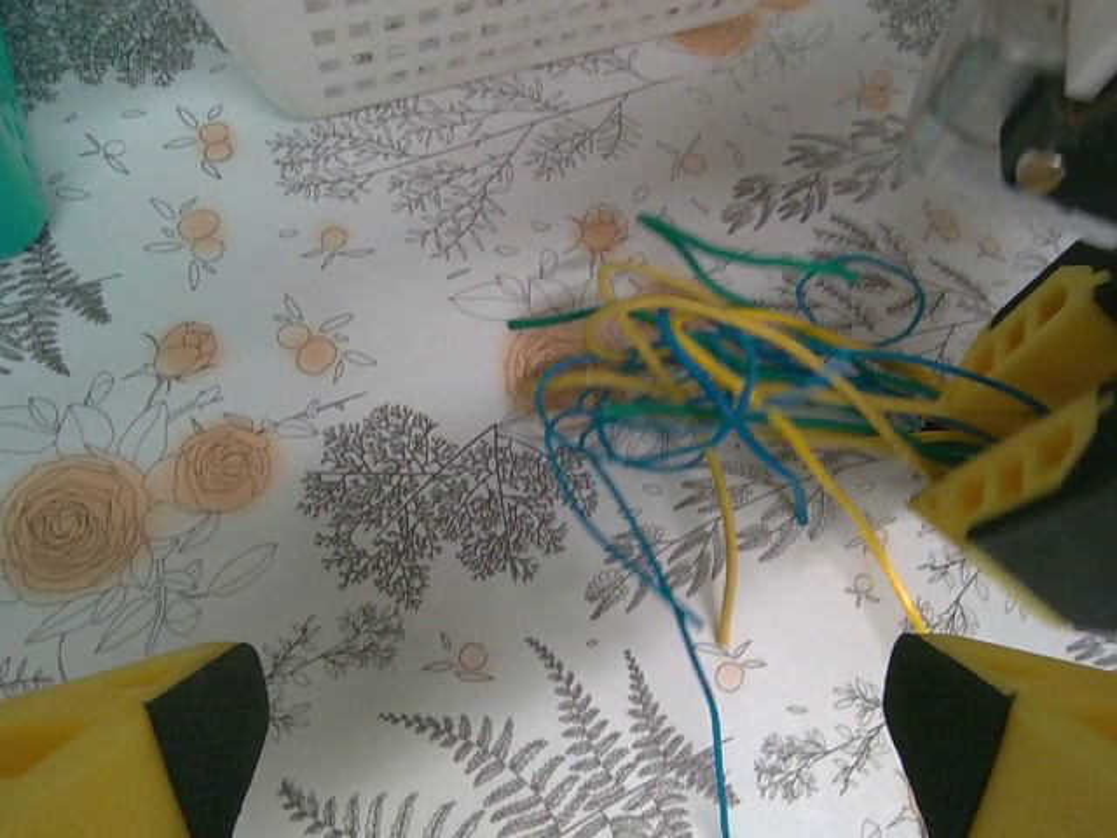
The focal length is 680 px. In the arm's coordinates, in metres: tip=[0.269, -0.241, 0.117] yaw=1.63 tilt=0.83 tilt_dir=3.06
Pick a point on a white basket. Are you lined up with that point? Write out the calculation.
White basket: at (437, 44)
Where the gripper would land if it went straight down: (523, 677)
Offset right in the image ≈ -0.032 m
Offset up in the image ≈ 0.186 m
Image right, in the arm's axes = (cos(yaw), sin(yaw)) = (cos(1.63), sin(1.63)) = (-0.059, 0.998)
Image up, in the arm's axes = (-sin(yaw), cos(yaw)) = (-0.998, -0.059)
Move = offset right * image right + offset up * image up = -0.032 * (-0.059, 0.998) + 0.186 * (-0.998, -0.059) = (-0.184, -0.043) m
New position = tip + move = (0.269, -0.241) + (-0.184, -0.043) = (0.085, -0.284) m
Length of the move = sqrt((-0.184)^2 + (-0.043)^2) = 0.189 m
Lined up (within 0.02 m)? 0.189 >= 0.02, so no
